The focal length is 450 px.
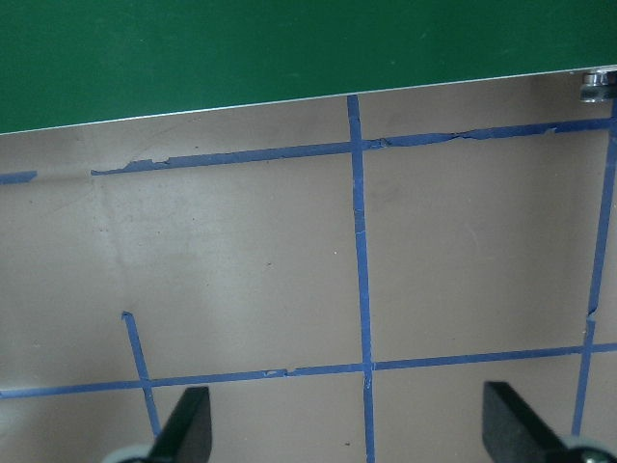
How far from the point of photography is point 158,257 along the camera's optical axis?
44.5 centimetres

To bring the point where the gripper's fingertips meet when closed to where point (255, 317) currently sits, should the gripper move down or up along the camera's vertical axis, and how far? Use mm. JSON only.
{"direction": "down", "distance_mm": 32}

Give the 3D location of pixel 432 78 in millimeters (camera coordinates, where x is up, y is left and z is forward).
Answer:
(110, -88, 324)

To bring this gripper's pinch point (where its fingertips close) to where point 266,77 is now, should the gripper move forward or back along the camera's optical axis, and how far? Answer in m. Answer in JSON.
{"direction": "forward", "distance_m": 0.165}

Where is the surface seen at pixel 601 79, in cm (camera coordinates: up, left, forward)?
(11.8, -22.5, 34.5)

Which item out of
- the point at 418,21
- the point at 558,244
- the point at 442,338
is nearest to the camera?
the point at 418,21

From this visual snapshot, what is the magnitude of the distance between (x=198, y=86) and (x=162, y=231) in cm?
16.5

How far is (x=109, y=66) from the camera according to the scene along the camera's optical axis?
32.4 cm

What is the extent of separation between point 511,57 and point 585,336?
0.32 meters

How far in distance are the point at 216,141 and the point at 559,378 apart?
442mm

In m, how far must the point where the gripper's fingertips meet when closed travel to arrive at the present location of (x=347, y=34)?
0.25

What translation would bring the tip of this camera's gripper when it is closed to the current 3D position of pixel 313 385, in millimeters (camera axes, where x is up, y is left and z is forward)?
(-111, 8, 333)

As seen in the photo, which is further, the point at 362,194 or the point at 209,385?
the point at 209,385

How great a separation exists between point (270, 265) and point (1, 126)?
0.25 meters

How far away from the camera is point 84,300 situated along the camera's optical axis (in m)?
0.46

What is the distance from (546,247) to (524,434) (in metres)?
0.37

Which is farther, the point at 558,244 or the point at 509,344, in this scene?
the point at 509,344

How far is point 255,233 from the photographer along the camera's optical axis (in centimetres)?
43.8

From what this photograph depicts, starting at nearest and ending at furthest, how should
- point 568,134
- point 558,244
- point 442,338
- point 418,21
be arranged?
point 418,21 < point 568,134 < point 558,244 < point 442,338

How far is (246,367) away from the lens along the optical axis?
486 millimetres

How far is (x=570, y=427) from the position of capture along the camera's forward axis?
511 millimetres

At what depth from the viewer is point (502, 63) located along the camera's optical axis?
0.32m

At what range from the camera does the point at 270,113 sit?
0.40 meters

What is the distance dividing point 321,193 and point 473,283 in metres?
0.18

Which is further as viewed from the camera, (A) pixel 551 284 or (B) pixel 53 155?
(A) pixel 551 284

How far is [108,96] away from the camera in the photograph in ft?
1.08

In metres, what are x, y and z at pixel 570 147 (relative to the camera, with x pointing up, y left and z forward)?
(0.078, -0.239, 0.411)
